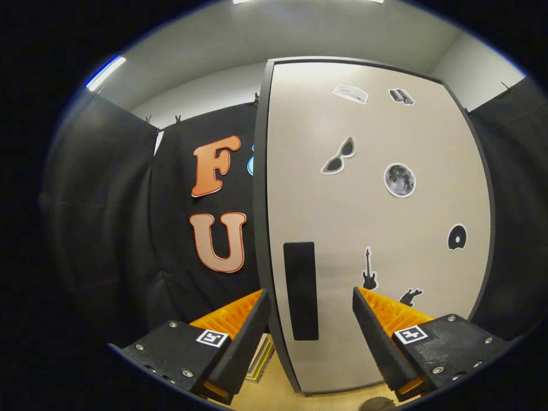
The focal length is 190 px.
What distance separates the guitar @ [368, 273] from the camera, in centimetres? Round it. 18 cm
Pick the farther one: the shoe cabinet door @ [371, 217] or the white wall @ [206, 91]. the white wall
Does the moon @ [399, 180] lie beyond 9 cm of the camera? yes
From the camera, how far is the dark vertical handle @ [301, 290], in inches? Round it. 7 in
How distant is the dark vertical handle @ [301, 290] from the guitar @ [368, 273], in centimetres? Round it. 8 cm
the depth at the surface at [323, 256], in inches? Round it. 7 in
